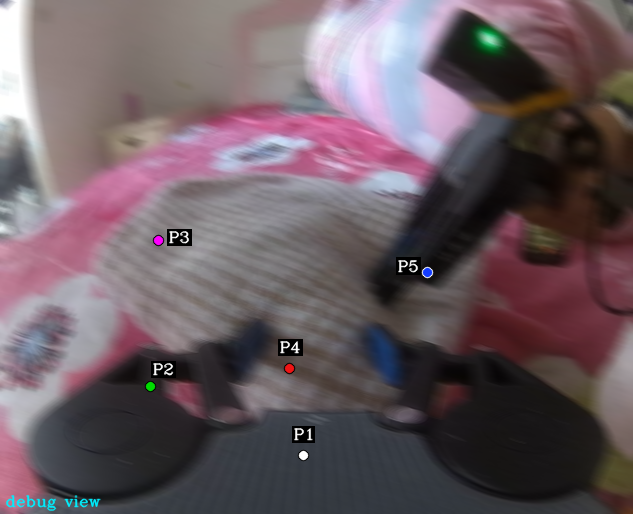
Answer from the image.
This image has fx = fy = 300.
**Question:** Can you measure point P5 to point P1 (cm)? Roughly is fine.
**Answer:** The real-world distance between point P5 and point P1 is approximately 13 centimetres.

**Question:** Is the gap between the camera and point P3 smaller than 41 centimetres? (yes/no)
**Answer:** Yes

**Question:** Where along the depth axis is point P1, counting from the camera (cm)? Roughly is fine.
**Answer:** In this image, the depth of point P1 is roughly 5 centimetres.

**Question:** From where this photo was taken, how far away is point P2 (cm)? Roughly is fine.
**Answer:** The photo places point P2 at a depth of 7 centimetres.

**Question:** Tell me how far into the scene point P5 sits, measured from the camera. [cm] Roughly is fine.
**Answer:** The depth of point P5 is 16 centimetres.

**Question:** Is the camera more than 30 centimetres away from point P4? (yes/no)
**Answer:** No

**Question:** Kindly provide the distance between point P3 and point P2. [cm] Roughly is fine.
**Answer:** Measured point to point, point P3 and point P2 are 17 centimetres apart.

